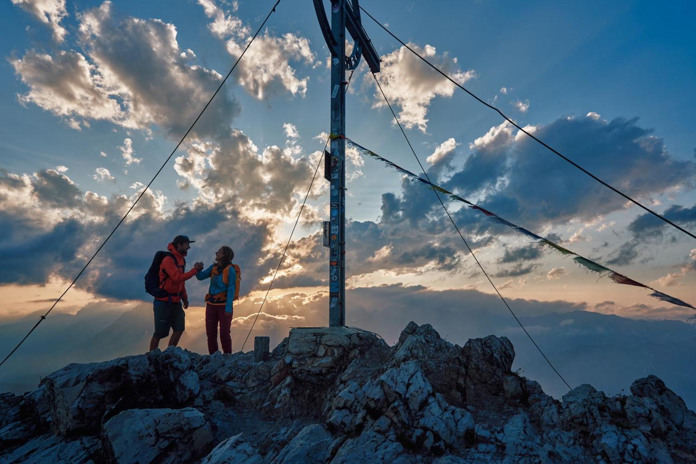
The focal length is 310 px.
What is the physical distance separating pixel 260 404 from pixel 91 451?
3.00 m

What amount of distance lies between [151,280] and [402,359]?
288 inches

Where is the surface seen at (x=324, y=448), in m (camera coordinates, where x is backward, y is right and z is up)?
(-4.97, -0.38, -3.45)

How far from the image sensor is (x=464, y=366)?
6.46 metres

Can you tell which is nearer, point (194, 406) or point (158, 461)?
point (158, 461)

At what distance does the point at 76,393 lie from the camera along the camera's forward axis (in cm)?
583

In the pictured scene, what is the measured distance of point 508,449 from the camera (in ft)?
15.4

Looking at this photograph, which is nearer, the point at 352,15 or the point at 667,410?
the point at 667,410

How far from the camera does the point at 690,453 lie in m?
4.45

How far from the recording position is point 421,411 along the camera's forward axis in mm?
5207

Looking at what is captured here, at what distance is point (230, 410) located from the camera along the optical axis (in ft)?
22.7

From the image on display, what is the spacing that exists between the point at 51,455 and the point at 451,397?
7174 mm

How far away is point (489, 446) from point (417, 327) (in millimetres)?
3195

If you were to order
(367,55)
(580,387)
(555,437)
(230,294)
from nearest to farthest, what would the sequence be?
(555,437), (580,387), (230,294), (367,55)

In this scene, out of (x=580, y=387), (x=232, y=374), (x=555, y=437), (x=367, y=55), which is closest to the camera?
(x=555, y=437)

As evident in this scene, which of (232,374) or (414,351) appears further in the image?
(232,374)

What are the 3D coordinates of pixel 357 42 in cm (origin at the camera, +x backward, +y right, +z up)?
(-1107, 33, 673)

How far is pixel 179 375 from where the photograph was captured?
22.7 ft

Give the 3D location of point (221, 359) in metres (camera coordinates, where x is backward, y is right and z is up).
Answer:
(-8.85, -3.59, -3.62)

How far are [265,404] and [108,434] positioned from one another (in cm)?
290

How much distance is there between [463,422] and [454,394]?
94 cm

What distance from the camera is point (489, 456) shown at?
4.60 metres

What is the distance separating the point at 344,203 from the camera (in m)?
9.27
